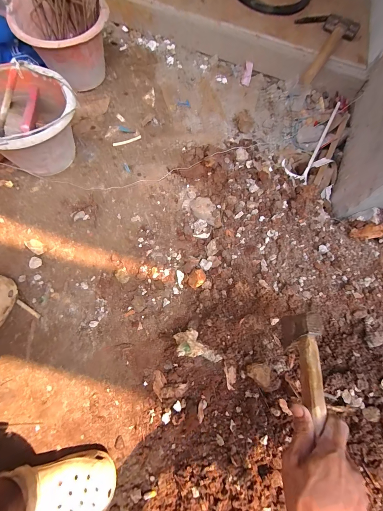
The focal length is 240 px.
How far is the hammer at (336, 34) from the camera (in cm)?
81.4
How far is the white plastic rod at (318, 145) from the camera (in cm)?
74.6
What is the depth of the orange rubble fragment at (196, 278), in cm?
56.6
